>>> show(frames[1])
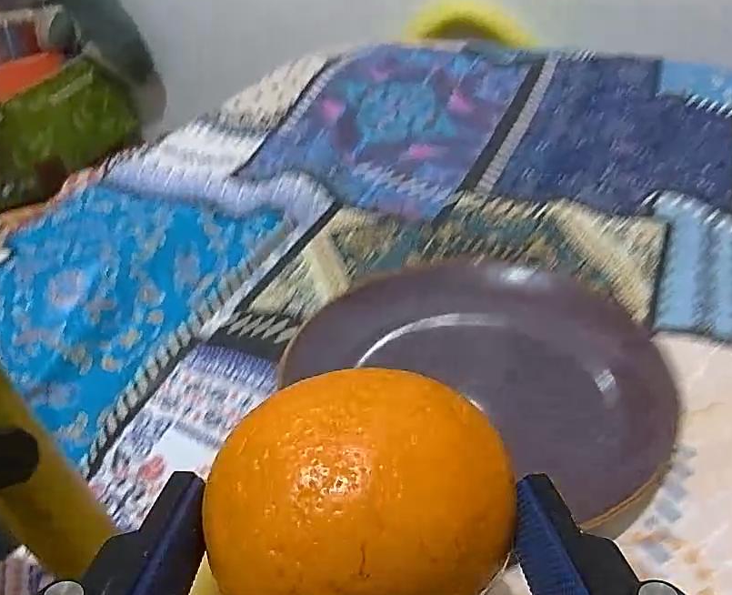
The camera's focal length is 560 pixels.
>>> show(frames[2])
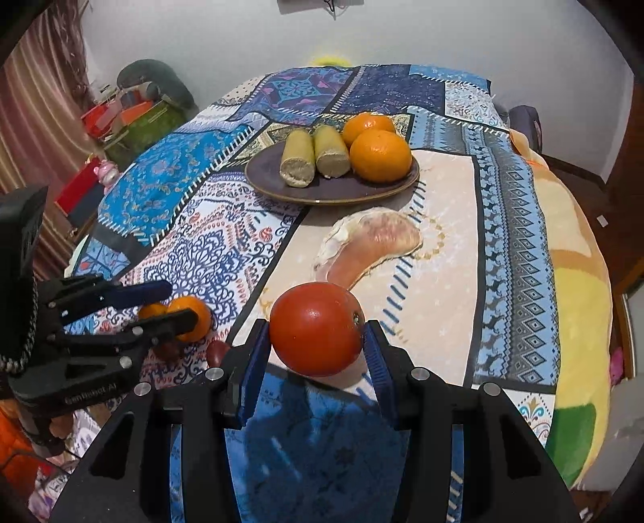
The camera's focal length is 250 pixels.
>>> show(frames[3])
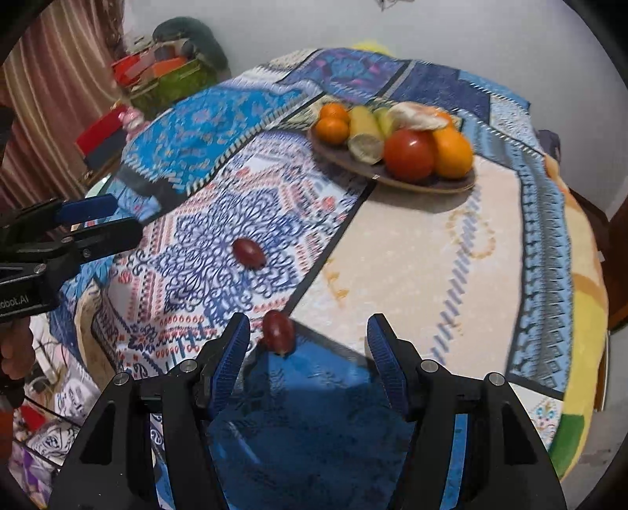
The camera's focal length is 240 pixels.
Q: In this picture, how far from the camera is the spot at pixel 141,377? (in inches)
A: Around 4.8 inches
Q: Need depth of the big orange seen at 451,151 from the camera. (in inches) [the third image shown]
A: Around 7.3 inches
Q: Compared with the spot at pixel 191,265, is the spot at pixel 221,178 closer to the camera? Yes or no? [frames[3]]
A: No
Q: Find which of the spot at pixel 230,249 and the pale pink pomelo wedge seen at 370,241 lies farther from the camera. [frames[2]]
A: The spot at pixel 230,249
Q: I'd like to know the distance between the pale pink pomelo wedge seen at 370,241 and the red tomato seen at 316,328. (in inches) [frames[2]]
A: Around 4.3 inches
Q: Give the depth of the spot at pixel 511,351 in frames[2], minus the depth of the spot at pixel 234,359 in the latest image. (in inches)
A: 1.5 inches
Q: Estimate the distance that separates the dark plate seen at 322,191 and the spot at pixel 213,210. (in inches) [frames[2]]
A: Around 5.0 inches
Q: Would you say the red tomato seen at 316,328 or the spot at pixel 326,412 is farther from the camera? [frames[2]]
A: The spot at pixel 326,412
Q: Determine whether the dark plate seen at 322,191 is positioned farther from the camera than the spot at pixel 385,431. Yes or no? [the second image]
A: Yes
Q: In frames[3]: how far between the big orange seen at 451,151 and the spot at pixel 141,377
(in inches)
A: Around 12.4 inches
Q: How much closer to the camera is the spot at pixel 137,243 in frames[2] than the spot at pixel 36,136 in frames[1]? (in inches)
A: 39.1 inches
